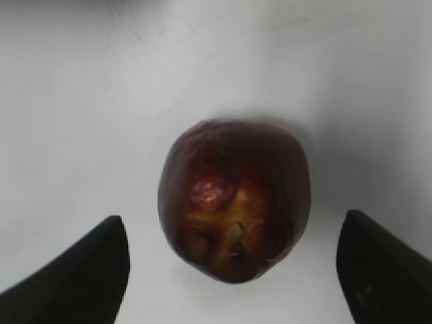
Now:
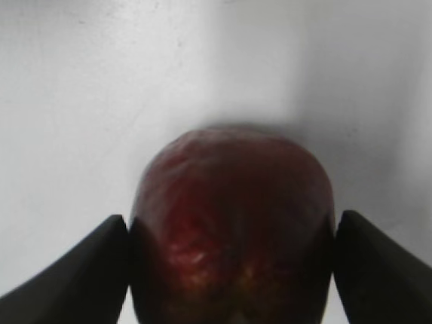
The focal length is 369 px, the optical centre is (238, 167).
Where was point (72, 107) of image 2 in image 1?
[123, 100]
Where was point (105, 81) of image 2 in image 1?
[151, 82]
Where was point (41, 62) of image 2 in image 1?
[106, 65]
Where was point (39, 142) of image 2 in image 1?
[95, 125]
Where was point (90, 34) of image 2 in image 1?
[144, 48]
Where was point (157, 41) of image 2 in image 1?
[191, 56]
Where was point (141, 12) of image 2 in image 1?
[182, 34]
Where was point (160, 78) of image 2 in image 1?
[191, 83]
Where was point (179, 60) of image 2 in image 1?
[206, 70]
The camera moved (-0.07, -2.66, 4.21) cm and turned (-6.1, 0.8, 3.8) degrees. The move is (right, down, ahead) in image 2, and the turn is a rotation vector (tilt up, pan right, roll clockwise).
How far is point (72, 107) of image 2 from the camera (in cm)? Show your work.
In image 1: (123, 100)
Lens distortion: small
With the camera's turn undone = (123, 100) rotated by (6.1, -0.8, -3.8) degrees = (109, 66)
Disparity in y = 66 − 107 = -41 px
Pixels from centre = 66 − 167 = -101 px
Depth = (focal length × move down − pixels from centre × move ahead) / disparity = (369 × (-2.66) − (-101) × 4.21) / (-41) = (-981.54 − (-425.21)) / (-41) = -556.33 / (-41) = 13.6 cm
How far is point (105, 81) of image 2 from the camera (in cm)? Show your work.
In image 1: (151, 82)
Lens distortion: small
With the camera's turn undone = (151, 82) rotated by (6.1, -0.8, -3.8) degrees = (136, 45)
Disparity in y = 45 − 81 = -36 px
Pixels from centre = 45 − 167 = -122 px
Depth = (focal length × move down − pixels from centre × move ahead) / disparity = (369 × (-2.66) − (-122) × 4.21) / (-36) = (-981.54 − (-513.62)) / (-36) = -467.92 / (-36) = 13.0 cm
